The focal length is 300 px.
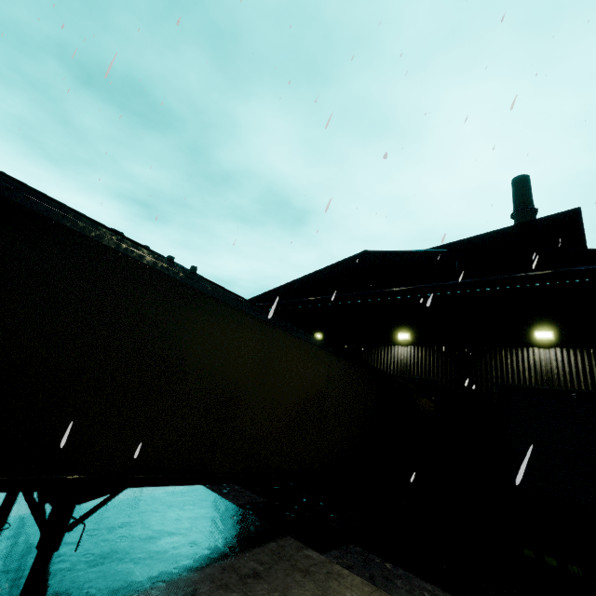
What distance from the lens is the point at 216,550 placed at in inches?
181

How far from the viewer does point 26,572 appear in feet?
11.8

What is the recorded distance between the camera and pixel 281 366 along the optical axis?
5.73 m

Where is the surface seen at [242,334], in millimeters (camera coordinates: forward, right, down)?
(5094, -947, 629)

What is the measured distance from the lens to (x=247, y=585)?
3920mm

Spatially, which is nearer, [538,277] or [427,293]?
[538,277]

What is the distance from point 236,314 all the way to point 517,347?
11047 millimetres

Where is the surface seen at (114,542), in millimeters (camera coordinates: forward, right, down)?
(4441, -2741, 3643)

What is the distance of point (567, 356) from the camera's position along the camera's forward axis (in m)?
10.1

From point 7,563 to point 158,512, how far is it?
2231mm

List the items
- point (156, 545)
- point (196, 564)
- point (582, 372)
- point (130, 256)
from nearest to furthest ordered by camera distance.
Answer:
point (130, 256), point (196, 564), point (156, 545), point (582, 372)

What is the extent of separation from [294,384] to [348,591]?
3.07 meters

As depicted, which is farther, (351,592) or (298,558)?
(298,558)

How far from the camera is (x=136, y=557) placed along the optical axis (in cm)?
417

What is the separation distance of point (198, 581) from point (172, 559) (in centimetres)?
63

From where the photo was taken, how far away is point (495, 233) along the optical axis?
517 inches

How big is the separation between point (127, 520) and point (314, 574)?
328 centimetres

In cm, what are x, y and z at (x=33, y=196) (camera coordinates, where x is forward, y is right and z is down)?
(320, -284, -109)

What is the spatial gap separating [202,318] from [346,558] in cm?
578

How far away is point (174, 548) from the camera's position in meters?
4.52

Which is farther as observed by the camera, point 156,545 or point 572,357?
point 572,357

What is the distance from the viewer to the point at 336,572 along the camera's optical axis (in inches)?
177

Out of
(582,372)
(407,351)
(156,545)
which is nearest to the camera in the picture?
(156,545)
